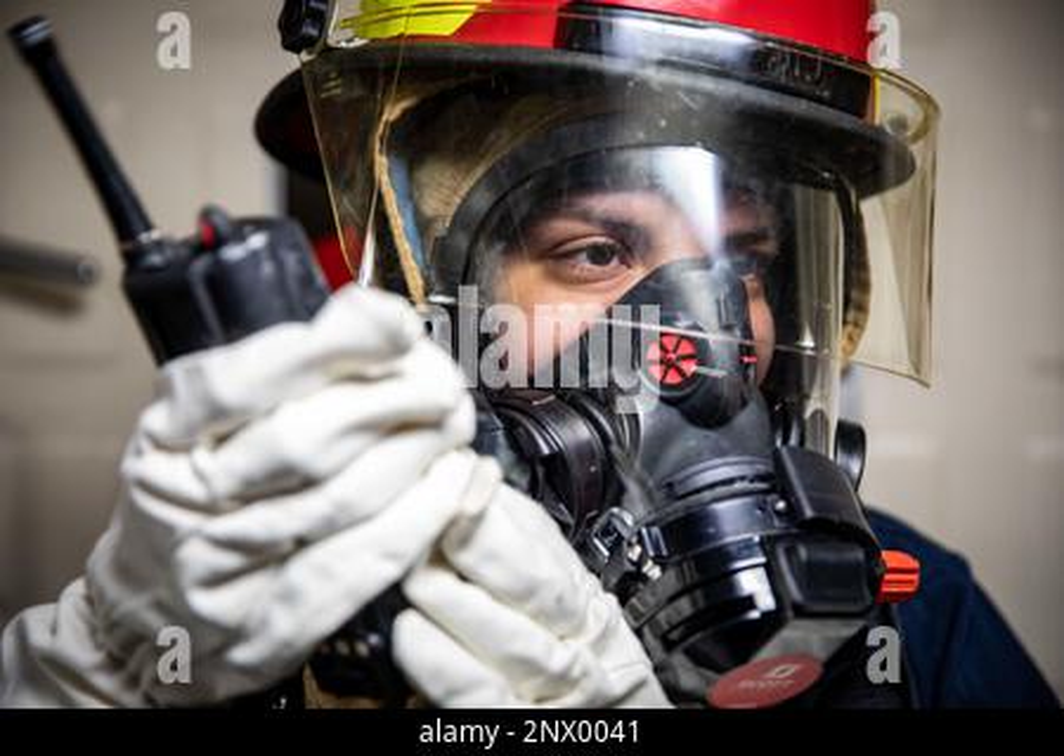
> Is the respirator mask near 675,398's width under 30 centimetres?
Yes.
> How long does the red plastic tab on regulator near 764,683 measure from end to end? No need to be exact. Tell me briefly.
around 5 centimetres
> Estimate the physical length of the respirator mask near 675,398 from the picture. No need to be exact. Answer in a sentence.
It's about 26 centimetres long.
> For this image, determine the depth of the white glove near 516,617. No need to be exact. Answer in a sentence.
I'd say 55 centimetres.
